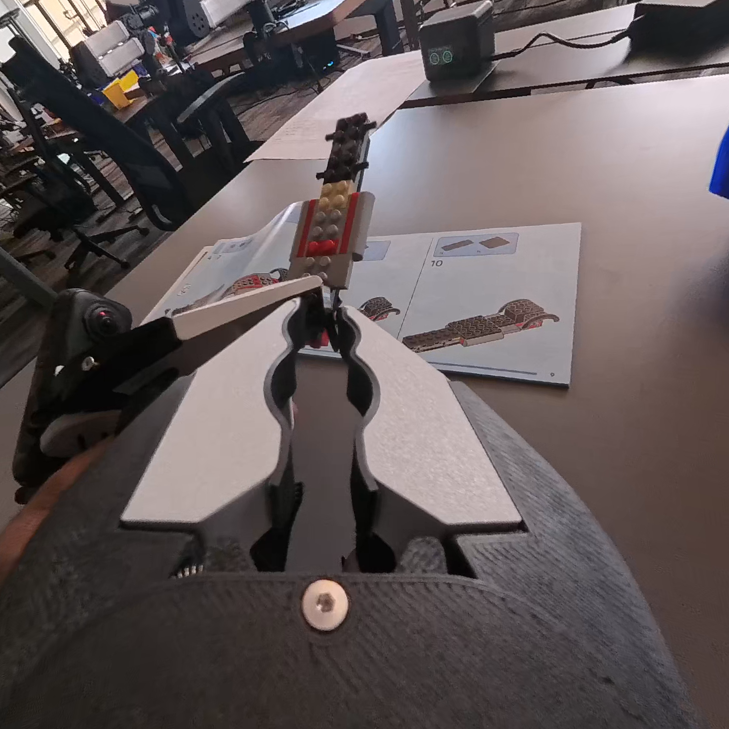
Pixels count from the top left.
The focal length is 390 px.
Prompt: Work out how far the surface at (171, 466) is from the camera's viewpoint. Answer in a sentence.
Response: The distance from the camera to the surface at (171, 466) is 7.1 cm.

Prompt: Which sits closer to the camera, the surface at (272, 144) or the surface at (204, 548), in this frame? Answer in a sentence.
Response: The nearer to the camera, of the surface at (272, 144) and the surface at (204, 548), is the surface at (204, 548).

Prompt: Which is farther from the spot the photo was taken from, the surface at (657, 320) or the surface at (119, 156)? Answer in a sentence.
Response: Of the surface at (657, 320) and the surface at (119, 156), the one sitting further away is the surface at (119, 156).

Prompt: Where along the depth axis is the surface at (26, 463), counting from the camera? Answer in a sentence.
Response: The distance from the camera to the surface at (26, 463) is 18.2 cm.

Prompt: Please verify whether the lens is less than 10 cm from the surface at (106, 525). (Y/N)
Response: Y

